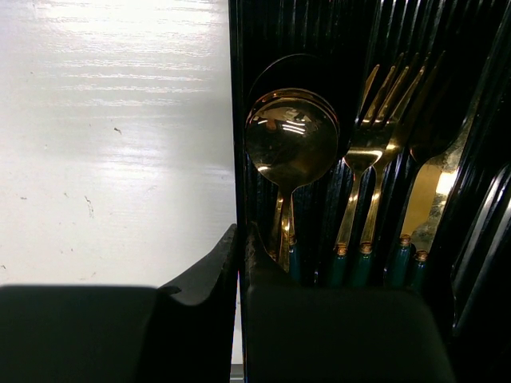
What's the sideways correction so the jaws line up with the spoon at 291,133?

2.2 centimeters to the right

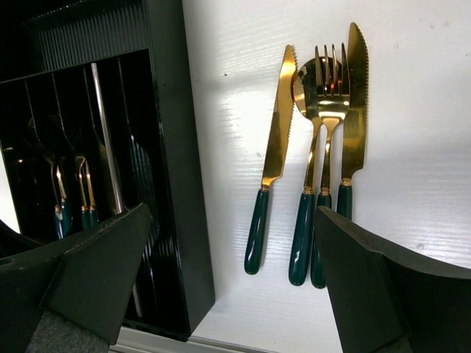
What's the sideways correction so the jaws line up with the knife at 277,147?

3.4 centimeters to the right

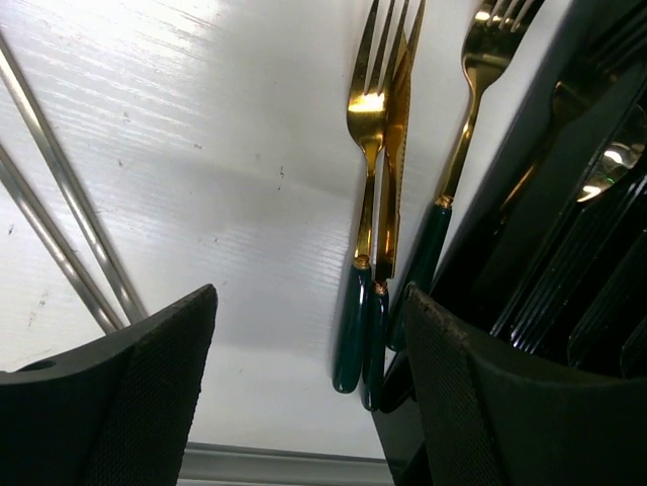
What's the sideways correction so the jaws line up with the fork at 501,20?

7.6 centimeters to the right

